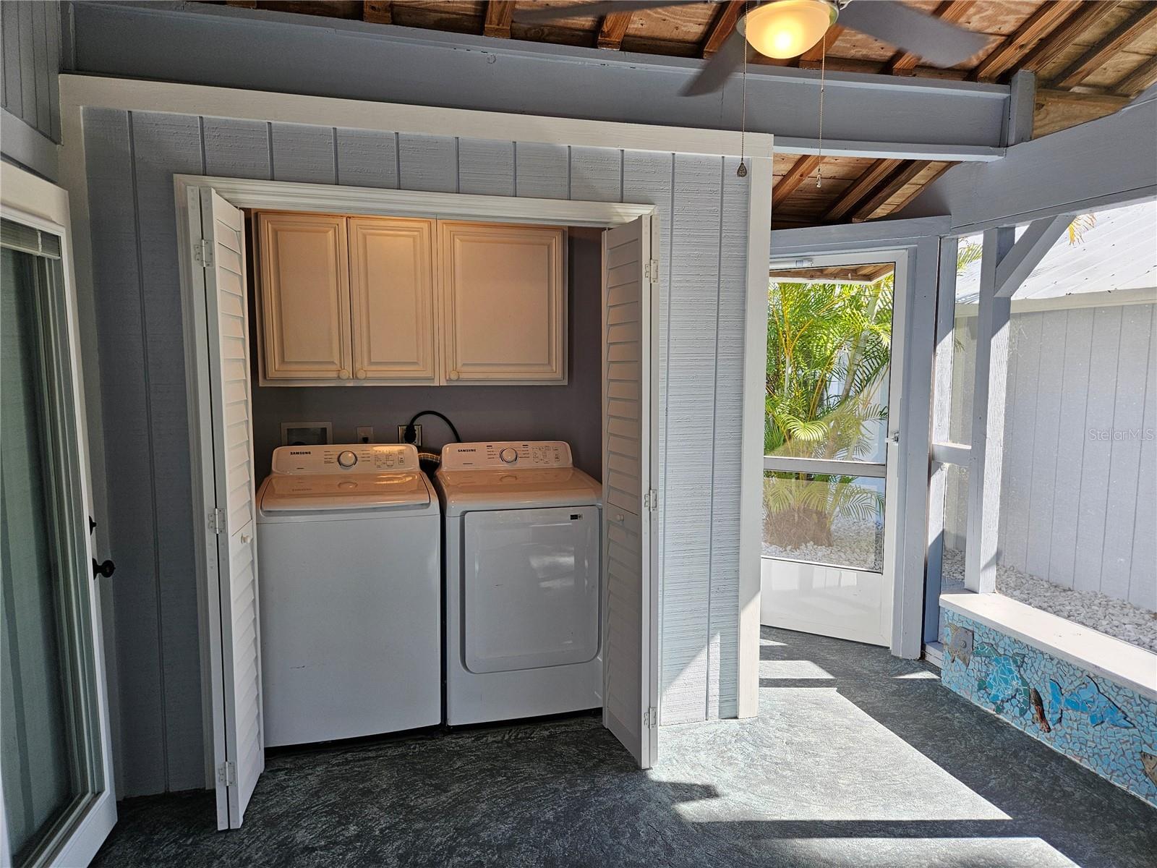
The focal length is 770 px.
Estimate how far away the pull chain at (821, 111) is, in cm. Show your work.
Endpoints: (823, 35), (818, 188)
Real size ≈ 37.5 cm
Apparent size = √((823 - 818)² + (188 - 35)²) = 153 px
Depth = focal length × real size / apparent size = 770 × 37.5 / 153 = 188.7 cm
